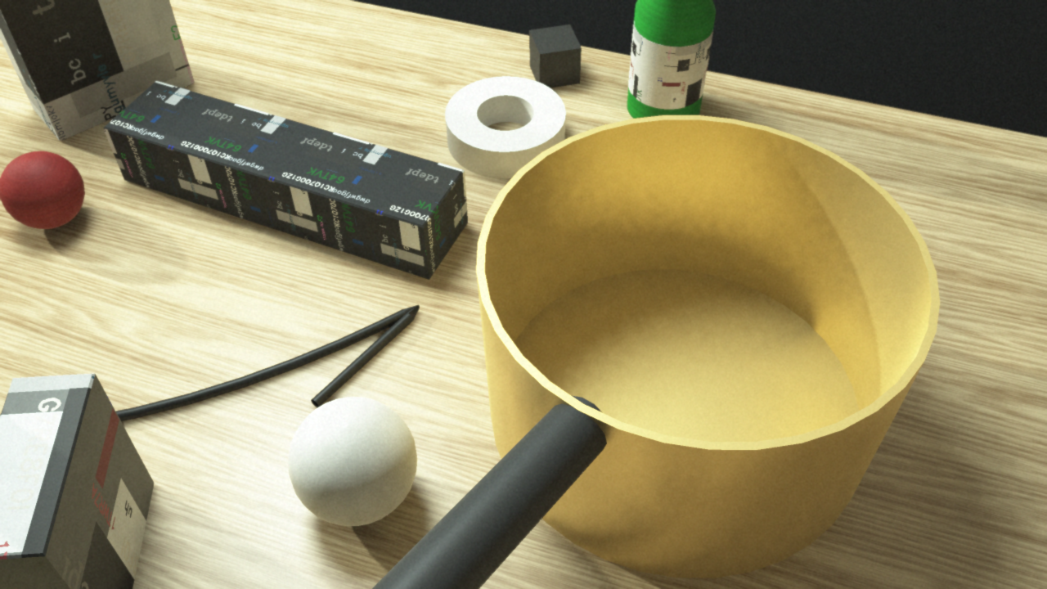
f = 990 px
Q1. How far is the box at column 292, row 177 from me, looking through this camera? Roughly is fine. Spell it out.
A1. forty-nine centimetres

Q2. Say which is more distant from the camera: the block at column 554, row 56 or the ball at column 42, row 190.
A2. the block

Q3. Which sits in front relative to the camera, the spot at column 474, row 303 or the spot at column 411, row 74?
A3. the spot at column 474, row 303

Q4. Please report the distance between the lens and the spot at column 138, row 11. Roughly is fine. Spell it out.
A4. fifty-five centimetres

